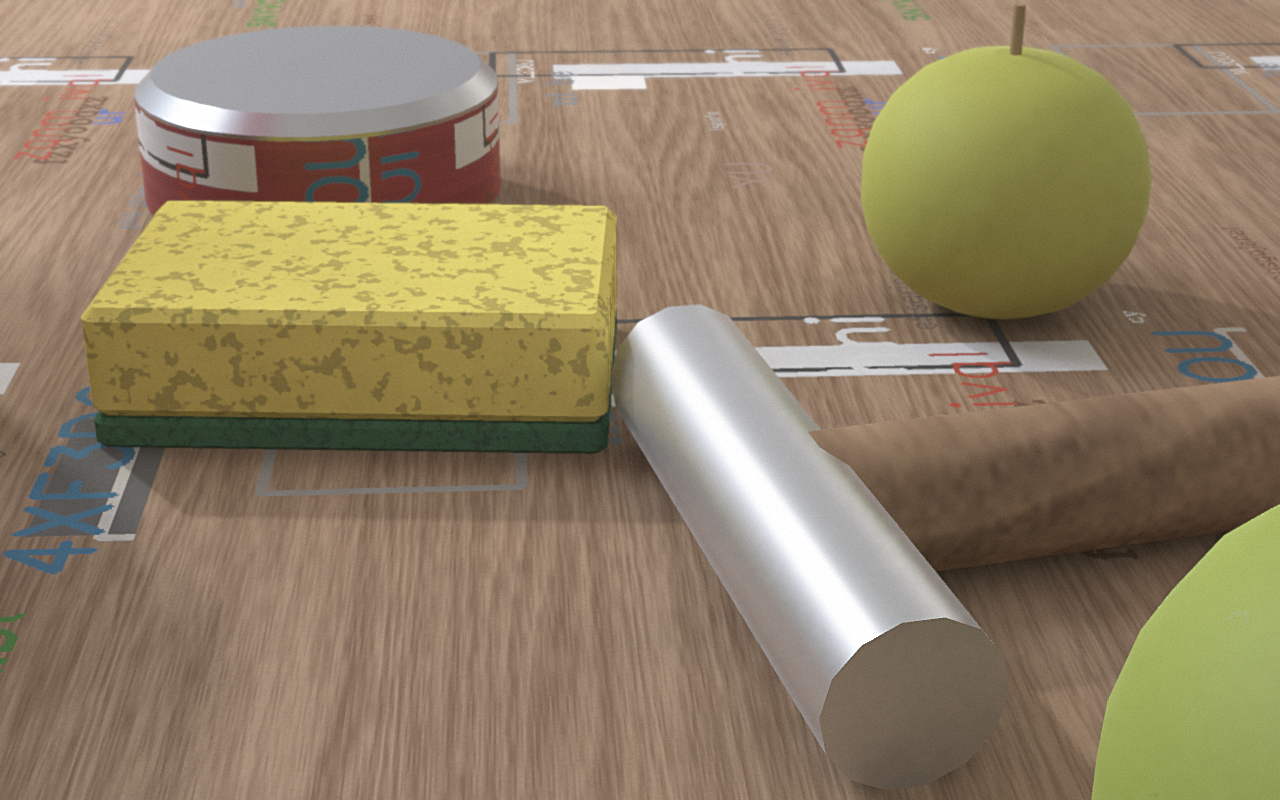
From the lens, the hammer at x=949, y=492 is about 296 millimeters away.
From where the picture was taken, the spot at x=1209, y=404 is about 312 millimeters away.
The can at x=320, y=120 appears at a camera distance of 421 millimeters.
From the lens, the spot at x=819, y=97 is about 558 millimeters away.
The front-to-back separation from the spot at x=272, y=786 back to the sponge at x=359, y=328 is 80 millimeters.
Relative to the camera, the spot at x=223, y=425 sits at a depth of 348 millimeters.
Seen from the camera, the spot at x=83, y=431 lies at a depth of 357 millimeters.
